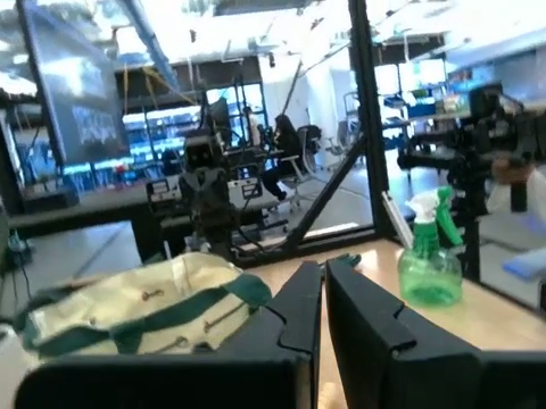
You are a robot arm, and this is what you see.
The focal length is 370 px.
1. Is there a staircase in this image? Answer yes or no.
no
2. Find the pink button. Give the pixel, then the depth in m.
not found
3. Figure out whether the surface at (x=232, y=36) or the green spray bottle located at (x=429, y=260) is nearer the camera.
the green spray bottle located at (x=429, y=260)
